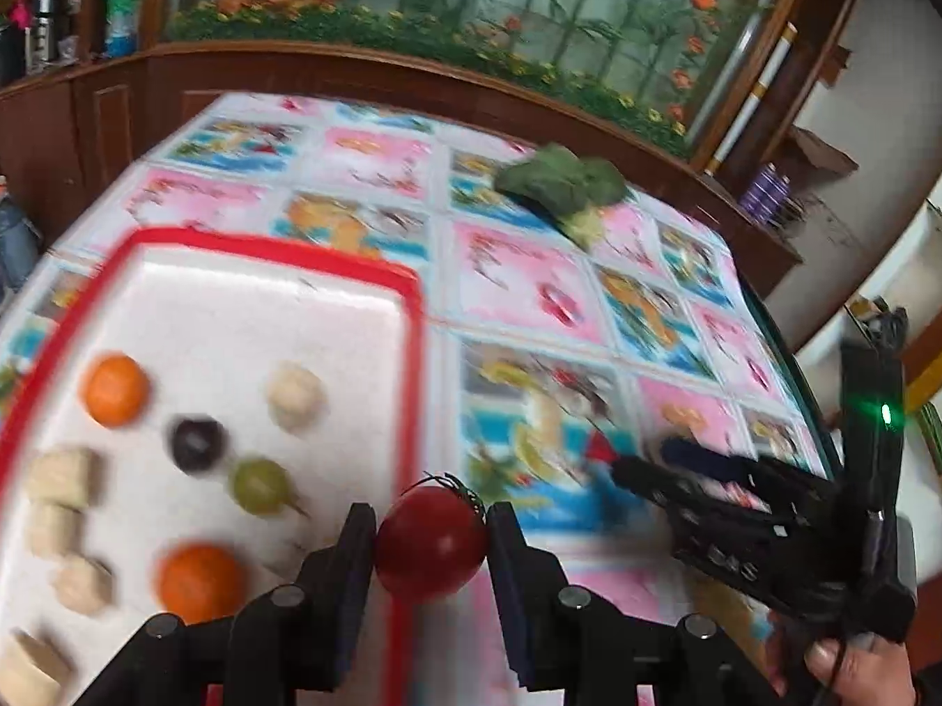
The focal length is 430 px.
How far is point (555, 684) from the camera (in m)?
0.064
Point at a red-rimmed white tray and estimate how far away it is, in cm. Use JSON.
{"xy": [208, 309], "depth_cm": 22.8}
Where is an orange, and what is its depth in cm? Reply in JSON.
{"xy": [115, 388], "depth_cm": 15.7}
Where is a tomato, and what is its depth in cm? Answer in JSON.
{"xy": [433, 542], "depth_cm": 10.6}
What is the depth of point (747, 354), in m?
0.398
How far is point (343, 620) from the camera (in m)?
0.074
